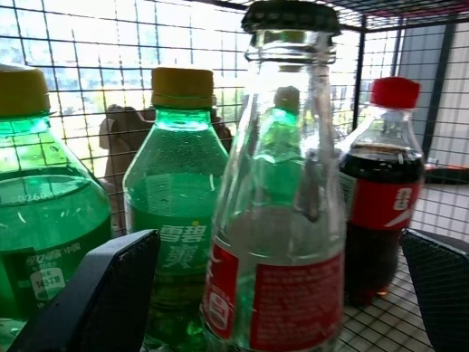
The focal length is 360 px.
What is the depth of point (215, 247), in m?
0.123
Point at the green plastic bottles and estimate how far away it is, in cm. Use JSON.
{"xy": [173, 205], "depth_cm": 16.9}
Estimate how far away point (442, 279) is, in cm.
8.1
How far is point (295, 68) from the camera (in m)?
0.109
